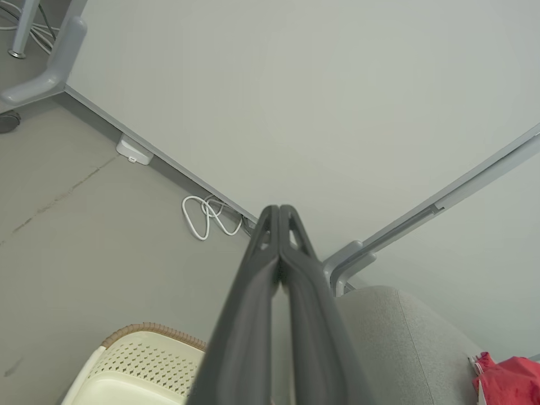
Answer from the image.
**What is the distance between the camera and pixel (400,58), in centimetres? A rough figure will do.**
Depth: 58 cm.

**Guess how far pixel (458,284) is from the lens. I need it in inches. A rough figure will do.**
It's 38 in away.

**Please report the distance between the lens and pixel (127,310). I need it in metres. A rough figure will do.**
About 0.55 m.

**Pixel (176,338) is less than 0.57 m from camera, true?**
yes

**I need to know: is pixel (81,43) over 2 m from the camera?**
no

